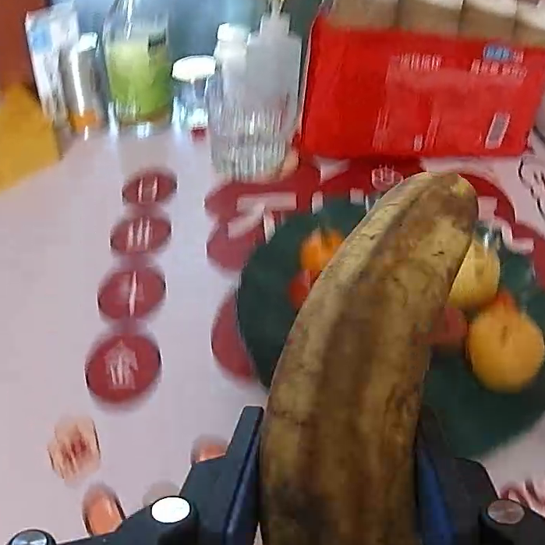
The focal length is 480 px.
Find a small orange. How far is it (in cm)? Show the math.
Location: (317, 245)
Opposite edges: (304, 269), (331, 229)
Apparent span = √((331 - 304)² + (269 - 229)²) = 48 px
True span ≈ 3.7 cm
Depth = focal length · true span / apparent span = 480 · 3.7 / 48 = 37.0 cm
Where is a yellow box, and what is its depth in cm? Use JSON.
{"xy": [5, 136], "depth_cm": 40.7}
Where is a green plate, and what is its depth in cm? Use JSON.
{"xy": [478, 417], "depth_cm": 29.8}
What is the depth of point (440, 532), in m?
0.078
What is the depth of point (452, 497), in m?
0.084
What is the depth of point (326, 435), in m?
0.095
